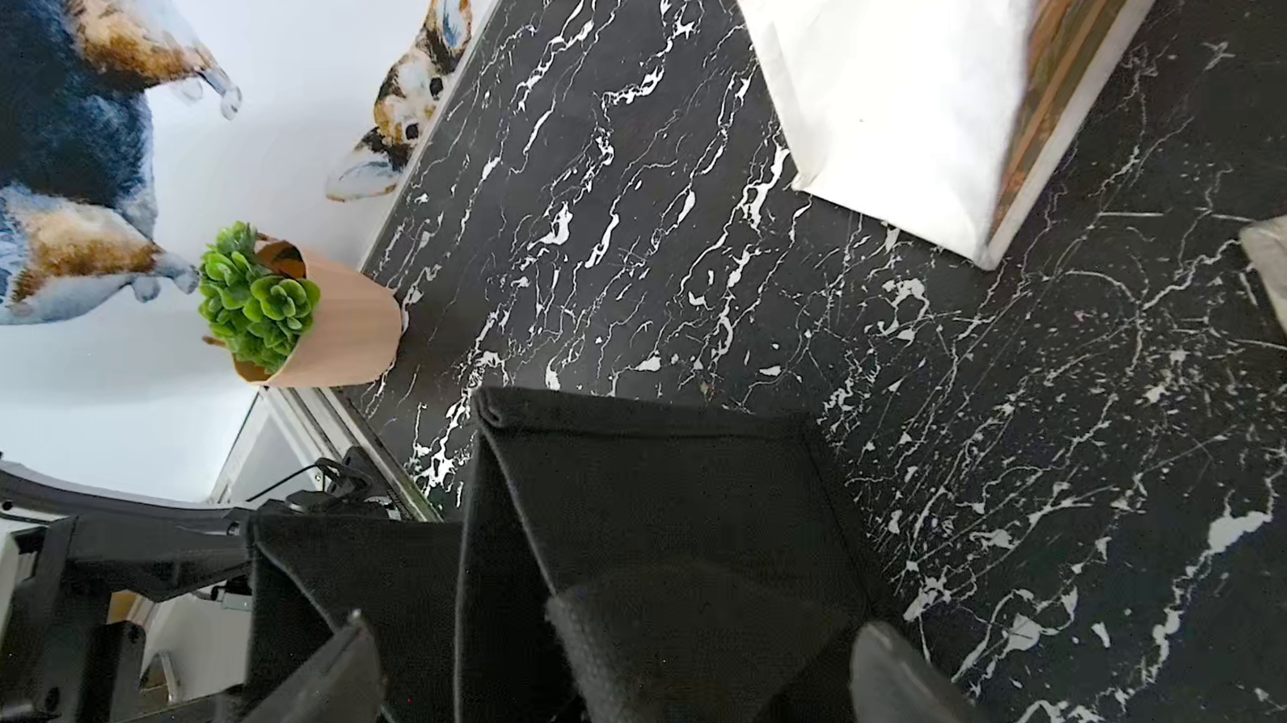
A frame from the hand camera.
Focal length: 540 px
The breadth of the small potted plant is about 12.4 centimetres.
